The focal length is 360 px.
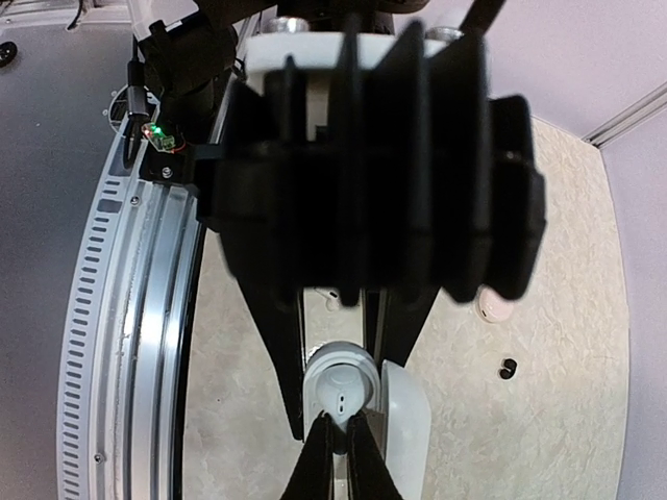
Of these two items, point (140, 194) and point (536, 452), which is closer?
point (140, 194)

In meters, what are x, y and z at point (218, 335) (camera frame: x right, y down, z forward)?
(-0.115, 0.086, 0.331)

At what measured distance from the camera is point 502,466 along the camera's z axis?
36.5cm

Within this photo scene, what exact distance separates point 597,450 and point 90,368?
0.722 meters

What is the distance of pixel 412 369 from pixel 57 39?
683 mm

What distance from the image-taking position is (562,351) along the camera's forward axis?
432 millimetres

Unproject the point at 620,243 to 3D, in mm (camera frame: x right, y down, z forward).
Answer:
(559, -10, 541)

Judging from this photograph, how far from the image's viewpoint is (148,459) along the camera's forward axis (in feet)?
0.910

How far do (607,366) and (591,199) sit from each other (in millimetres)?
301

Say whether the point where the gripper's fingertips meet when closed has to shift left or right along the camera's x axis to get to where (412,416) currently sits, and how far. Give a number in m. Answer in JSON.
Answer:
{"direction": "right", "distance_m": 0.020}

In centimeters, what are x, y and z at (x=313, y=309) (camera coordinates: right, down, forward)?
(-2.3, 6.3, 36.3)

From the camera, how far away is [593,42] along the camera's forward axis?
16.04 inches

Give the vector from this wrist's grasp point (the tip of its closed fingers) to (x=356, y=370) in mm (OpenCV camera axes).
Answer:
(5, -17, 7)

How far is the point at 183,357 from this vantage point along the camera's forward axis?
321 millimetres

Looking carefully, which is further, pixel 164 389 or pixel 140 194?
pixel 140 194

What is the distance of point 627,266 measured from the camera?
52.4 cm

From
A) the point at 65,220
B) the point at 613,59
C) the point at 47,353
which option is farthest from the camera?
the point at 613,59

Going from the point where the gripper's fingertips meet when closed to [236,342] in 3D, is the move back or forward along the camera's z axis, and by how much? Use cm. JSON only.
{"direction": "forward", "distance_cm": 24.1}

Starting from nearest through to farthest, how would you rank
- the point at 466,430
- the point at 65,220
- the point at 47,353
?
the point at 47,353 → the point at 65,220 → the point at 466,430

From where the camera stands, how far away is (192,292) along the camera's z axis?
13.36 inches

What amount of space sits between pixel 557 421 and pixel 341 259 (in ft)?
1.786

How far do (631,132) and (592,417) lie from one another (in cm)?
56.4

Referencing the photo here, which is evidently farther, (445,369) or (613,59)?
(613,59)

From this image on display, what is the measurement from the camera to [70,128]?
13.36 inches

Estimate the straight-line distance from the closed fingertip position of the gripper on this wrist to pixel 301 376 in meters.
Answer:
0.025

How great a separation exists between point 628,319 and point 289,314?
27.14 inches

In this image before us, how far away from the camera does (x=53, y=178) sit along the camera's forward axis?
32.0 centimetres
